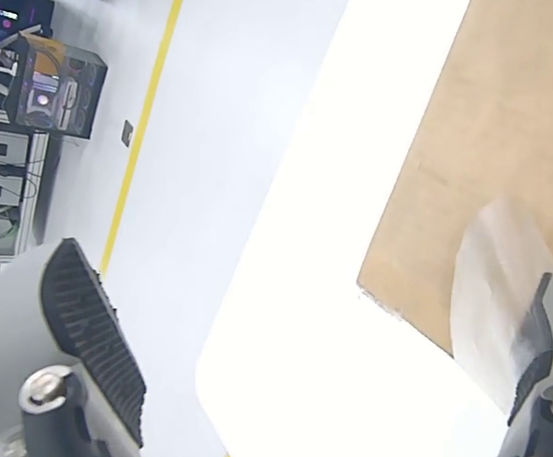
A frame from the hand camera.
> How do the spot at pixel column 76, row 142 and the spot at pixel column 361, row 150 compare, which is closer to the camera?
spot at pixel column 361, row 150
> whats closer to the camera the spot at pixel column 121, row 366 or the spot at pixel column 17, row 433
spot at pixel column 17, row 433
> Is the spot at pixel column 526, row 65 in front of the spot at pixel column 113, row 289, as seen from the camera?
Yep
